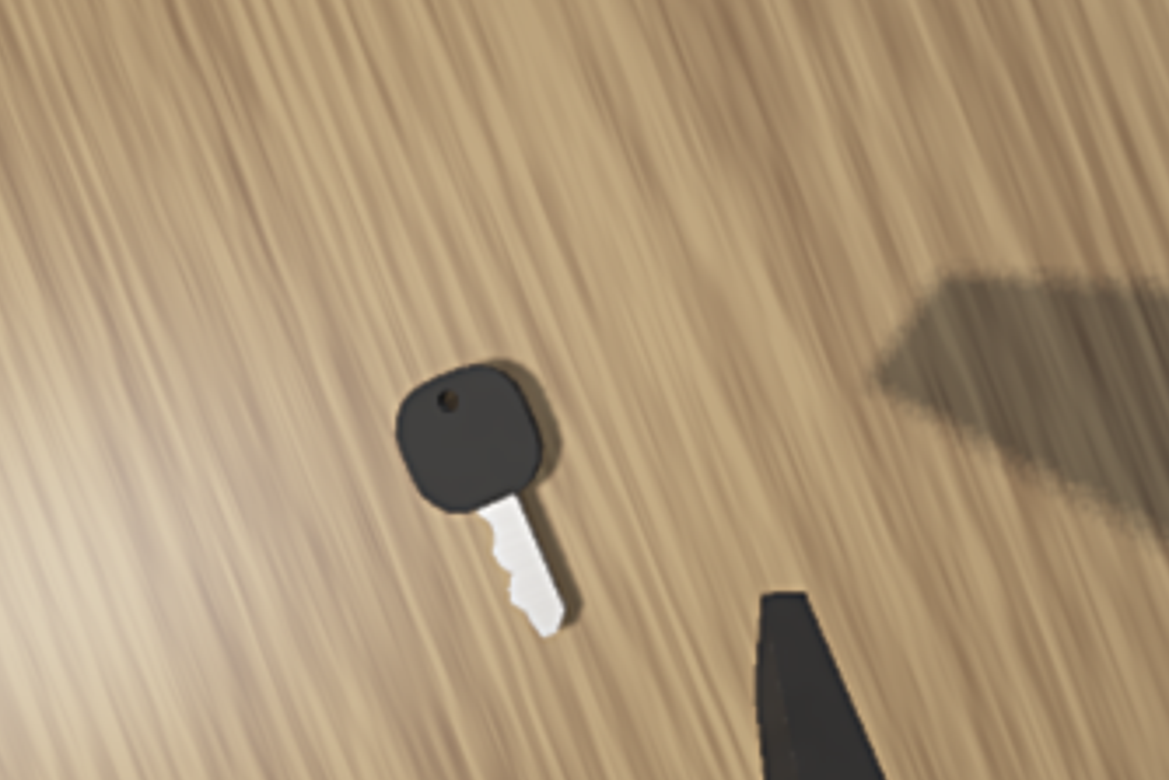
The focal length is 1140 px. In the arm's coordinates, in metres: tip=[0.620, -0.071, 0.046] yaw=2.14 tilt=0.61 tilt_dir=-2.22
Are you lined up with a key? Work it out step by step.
Key: at (484, 470)
Spot straight below the gripper: (563, 507)
Offset right in the picture ≈ -0.012 m
Offset up in the picture ≈ 0.007 m
Picture right, in the arm's axes = (cos(yaw), sin(yaw)) = (cos(2.14), sin(2.14)) = (-0.539, 0.842)
Picture up, in the arm's axes = (-sin(yaw), cos(yaw)) = (-0.842, -0.539)
Move = offset right × picture right + offset up × picture up = -0.012 × (-0.539, 0.842) + 0.007 × (-0.842, -0.539) = (0.001, -0.014) m
Goal = tip + move = (0.620, -0.071) + (0.001, -0.014) = (0.621, -0.085) m
Distance to move = √(0.001² + (-0.014)²) = 0.014 m
Lined up (within 0.02 m)? 0.014 < 0.02, so yes
